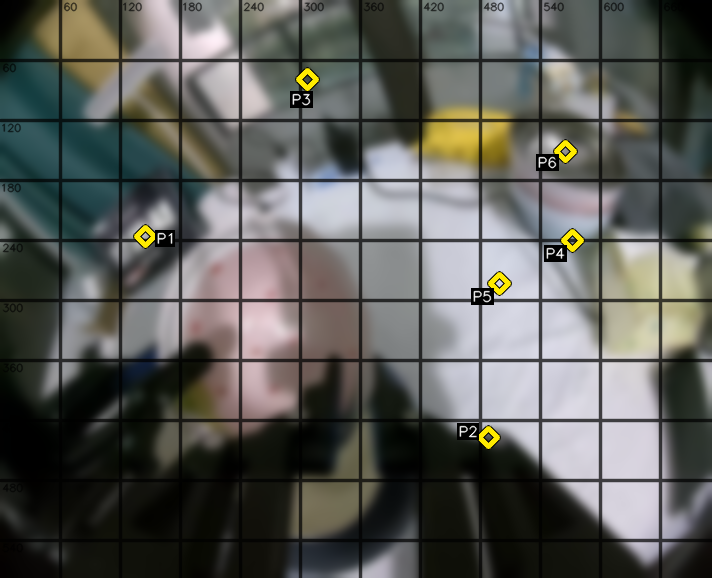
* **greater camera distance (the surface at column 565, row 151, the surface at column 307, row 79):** the surface at column 307, row 79
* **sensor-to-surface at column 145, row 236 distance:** 0.416 m
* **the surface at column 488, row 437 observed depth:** 0.065 m
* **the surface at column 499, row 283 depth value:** 0.231 m
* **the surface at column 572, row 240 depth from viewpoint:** 0.188 m
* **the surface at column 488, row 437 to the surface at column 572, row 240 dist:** 0.222 m
